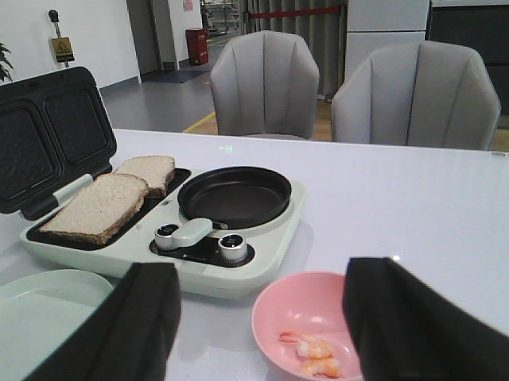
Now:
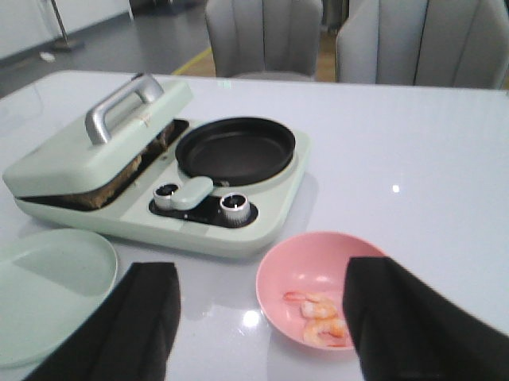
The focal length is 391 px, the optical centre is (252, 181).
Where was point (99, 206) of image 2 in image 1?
[103, 243]
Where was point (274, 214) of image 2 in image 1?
[270, 255]
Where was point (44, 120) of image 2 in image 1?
hidden
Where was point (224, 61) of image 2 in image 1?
[227, 124]
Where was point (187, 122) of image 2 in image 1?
[189, 171]
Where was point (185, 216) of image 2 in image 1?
[184, 256]
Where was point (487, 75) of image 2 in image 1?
[475, 138]
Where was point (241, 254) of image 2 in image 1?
[237, 294]
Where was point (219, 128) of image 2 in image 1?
[219, 177]
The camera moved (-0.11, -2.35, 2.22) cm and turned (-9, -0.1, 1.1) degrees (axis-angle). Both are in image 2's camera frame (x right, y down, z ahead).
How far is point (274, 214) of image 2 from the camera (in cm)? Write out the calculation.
Match in image 1: (270, 255)
Lens distortion: small
Corrected for the turn = (270, 255) rotated by (9, 0.1, -1.1) degrees = (271, 192)
Parallax in y = 192 - 214 = -22 px
Pixels from centre = 192 - 181 = 11 px
Depth = (focal length * move down - pixels from centre * move ahead) / parallax = (391 * (-2.35) - 11 * 2.22) / (-22) = (-918.85 - 24.42) / (-22) = -943.27 / (-22) = 42.9 cm
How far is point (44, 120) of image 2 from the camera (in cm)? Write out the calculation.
Match in image 1: hidden, so can't triangulate
Estimated depth ~ 83.3 cm
